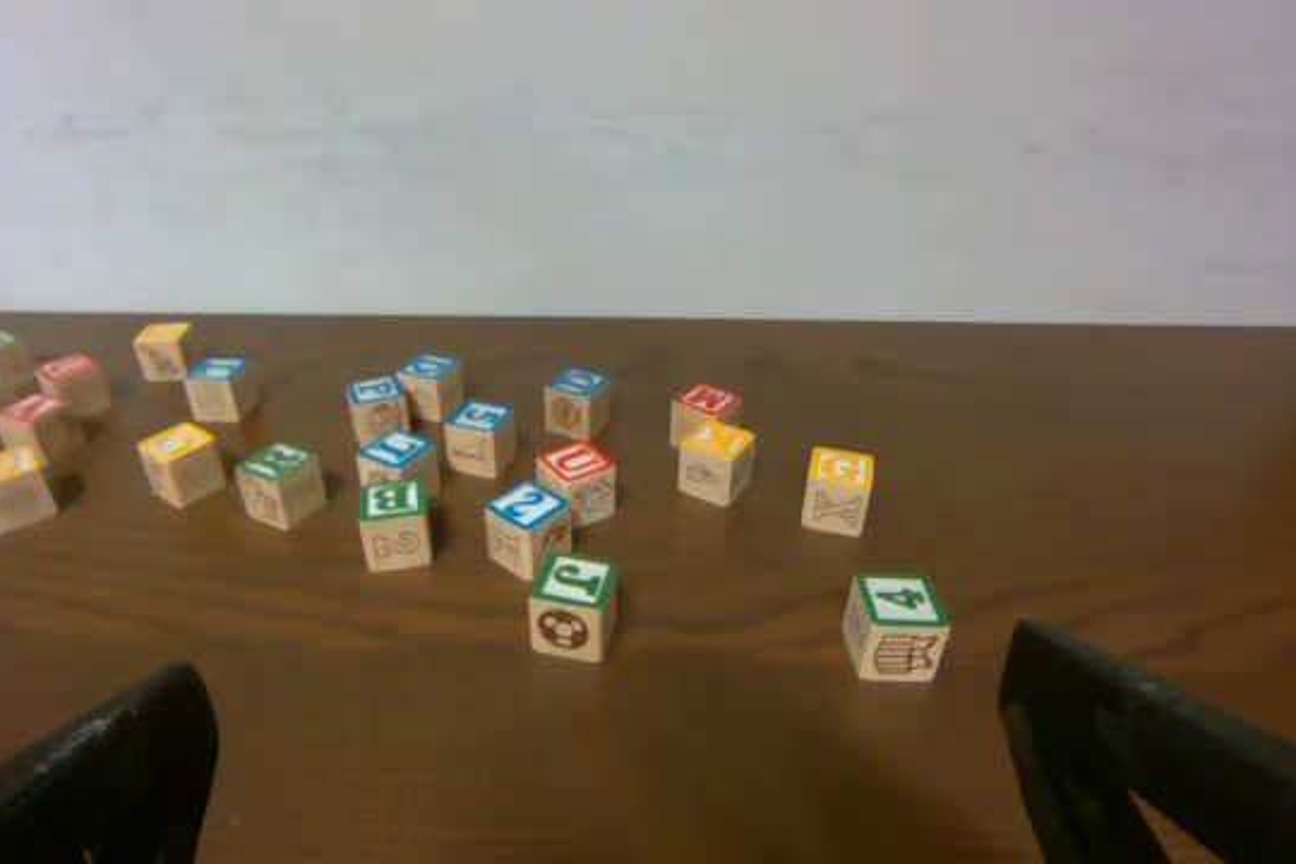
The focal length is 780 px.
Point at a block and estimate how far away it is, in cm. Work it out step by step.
Pixel: (896, 627)
Edges: (843, 627), (949, 627)
Size in pixels = 949 - 843 = 106 px
True size ≈ 4.1 cm
Distance = focal length × true size / size in pixels = 780 × 4.1 / 106 = 30.2 cm
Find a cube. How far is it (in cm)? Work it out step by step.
Pixel: (572, 608)
Edges: (564, 657), (581, 555)
Size in pixels = √((581 - 564)² + (657 - 555)²) = 103 px
True size ≈ 4.2 cm
Distance = focal length × true size / size in pixels = 780 × 4.2 / 103 = 31.8 cm
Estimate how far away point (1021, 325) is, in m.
0.61
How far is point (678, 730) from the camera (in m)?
0.29
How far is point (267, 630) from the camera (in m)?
0.34
